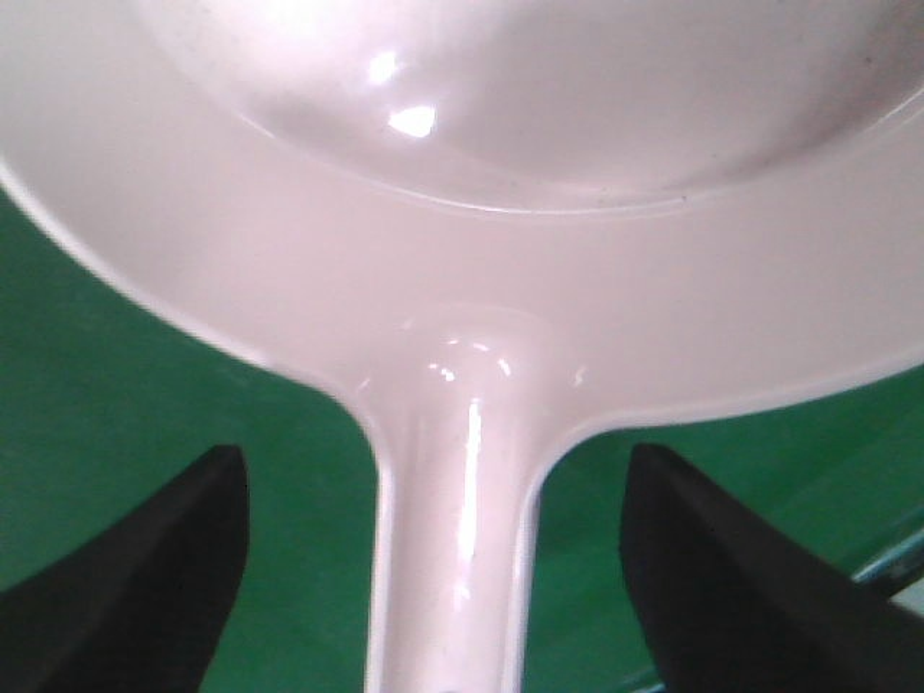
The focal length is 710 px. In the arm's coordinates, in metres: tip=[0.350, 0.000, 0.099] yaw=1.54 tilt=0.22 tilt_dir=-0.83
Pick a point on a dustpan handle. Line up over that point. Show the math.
Dustpan handle: at (455, 549)
Where the gripper would land: (447, 469)
Error right in the picture ≈ 0.002 m
Error up in the picture ≈ -0.015 m
Picture right, in the arm's axes = (cos(yaw), sin(yaw)) = (cos(1.54), sin(1.54)) = (0.031, 1.000)
Picture up, in the arm's axes = (-sin(yaw), cos(yaw)) = (-1.000, 0.031)
Move = error right * picture right + error up * picture up = 0.002 * (0.031, 1.000) + (-0.015) * (-1.000, 0.031) = (0.015, 0.002) m
Goal = tip + move = (0.350, 0.000) + (0.015, 0.002) = (0.365, 0.002) m
Length of the move = sqrt(0.015^2 + 0.002^2) = 0.015 m
Lined up already (within 0.02 m)? 0.015 < 0.02, so yes
